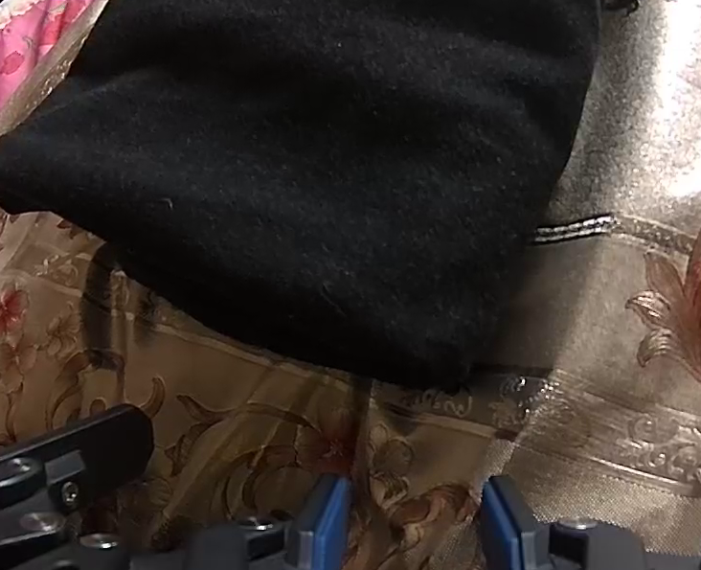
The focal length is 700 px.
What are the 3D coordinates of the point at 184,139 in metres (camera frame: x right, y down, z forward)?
(-0.055, -0.048, 0.229)

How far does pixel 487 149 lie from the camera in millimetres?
183

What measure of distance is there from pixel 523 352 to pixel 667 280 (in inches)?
1.66

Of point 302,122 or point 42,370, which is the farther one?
point 42,370

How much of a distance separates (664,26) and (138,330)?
22.2 cm

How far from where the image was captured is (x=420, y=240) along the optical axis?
17.4 cm

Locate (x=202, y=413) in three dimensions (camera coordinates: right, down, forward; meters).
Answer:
(-0.052, 0.044, 0.245)

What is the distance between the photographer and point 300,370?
0.762 ft

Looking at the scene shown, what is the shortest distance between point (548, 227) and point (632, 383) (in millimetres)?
54

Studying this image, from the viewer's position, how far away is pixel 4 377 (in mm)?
282

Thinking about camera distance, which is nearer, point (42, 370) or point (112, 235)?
point (112, 235)

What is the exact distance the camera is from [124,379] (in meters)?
0.262

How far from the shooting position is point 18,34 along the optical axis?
560mm

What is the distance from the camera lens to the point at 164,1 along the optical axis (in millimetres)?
268

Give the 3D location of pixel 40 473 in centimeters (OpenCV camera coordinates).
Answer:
(-6.2, 3.6, 12.9)

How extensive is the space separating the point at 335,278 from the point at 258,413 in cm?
8.1

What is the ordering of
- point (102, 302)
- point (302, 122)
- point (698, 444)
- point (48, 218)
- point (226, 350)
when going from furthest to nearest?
point (48, 218) → point (102, 302) → point (226, 350) → point (302, 122) → point (698, 444)

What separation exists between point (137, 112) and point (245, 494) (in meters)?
0.138

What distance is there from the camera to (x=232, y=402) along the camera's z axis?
24.1cm

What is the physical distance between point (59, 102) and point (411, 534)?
0.212 metres

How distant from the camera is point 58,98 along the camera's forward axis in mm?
273

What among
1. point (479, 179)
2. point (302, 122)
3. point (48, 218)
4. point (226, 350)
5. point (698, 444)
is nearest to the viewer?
point (698, 444)

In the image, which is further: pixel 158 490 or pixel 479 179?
pixel 158 490
